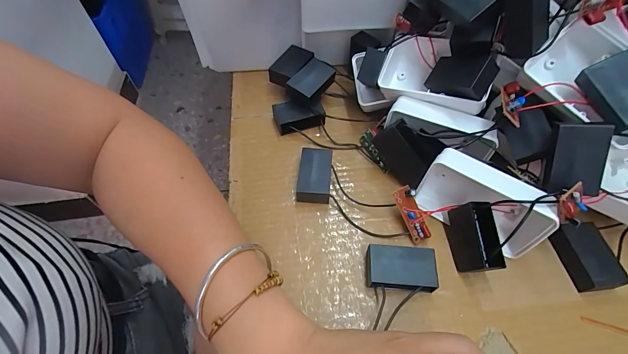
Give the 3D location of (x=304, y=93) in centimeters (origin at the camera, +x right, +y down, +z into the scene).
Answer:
(-0.9, -7.9, 29.3)

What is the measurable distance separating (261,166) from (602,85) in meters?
0.265

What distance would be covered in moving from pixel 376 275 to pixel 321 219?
65mm

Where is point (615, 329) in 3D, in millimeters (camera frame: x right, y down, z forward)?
(209, 106, 215)

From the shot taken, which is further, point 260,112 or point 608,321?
point 260,112

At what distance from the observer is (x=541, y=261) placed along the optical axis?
24.4 cm

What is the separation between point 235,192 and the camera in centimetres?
27.6

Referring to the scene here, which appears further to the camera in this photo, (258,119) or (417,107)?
(258,119)

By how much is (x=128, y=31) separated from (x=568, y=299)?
176.6 centimetres

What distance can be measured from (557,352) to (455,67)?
21.5cm

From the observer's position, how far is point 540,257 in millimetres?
247

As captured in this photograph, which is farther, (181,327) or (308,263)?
(181,327)

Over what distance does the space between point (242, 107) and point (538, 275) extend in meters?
0.306

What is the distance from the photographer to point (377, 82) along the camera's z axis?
27.1cm

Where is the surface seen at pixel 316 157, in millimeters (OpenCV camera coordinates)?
(3, -17, 272)

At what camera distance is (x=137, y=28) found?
1.463 meters

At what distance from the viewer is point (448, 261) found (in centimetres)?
24.2

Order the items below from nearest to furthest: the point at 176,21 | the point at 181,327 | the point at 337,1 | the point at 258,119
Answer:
the point at 337,1, the point at 258,119, the point at 181,327, the point at 176,21

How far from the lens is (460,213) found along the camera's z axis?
23.9cm

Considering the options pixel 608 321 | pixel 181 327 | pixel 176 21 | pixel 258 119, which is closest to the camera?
pixel 608 321

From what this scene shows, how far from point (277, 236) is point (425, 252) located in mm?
113

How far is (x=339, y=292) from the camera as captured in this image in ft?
0.744

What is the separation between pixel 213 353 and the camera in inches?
14.83
